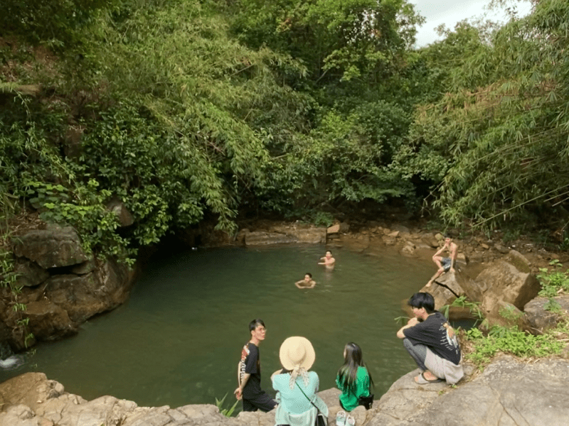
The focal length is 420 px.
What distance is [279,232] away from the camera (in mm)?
15102

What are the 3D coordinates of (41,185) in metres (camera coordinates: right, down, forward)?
(-4.65, -0.52, 8.05)

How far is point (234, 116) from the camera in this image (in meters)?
12.1

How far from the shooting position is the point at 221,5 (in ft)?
53.7

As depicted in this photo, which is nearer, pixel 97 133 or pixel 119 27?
pixel 97 133

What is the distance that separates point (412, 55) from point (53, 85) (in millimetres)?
12506

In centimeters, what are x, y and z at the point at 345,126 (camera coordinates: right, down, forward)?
(212, -301, 1466)

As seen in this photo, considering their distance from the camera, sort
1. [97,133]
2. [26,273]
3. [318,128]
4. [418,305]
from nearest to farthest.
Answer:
[418,305], [26,273], [97,133], [318,128]

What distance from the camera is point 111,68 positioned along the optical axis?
9625mm

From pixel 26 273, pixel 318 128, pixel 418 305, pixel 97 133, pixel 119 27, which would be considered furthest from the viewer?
pixel 318 128

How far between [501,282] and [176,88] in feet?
28.9

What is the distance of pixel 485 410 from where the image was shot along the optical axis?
389 centimetres

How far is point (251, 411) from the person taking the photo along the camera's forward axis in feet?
17.1

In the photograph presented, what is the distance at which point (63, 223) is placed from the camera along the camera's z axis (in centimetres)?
812

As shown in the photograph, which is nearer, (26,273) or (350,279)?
(26,273)

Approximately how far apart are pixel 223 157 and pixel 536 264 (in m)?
9.34

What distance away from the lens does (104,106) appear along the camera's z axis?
9844mm

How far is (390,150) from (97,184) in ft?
33.4

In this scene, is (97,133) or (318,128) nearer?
(97,133)

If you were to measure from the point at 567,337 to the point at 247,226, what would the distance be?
1166cm

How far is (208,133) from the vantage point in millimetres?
11000

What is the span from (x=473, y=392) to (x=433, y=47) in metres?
15.5

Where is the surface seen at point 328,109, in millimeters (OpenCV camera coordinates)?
(1651, -3907, 15867)
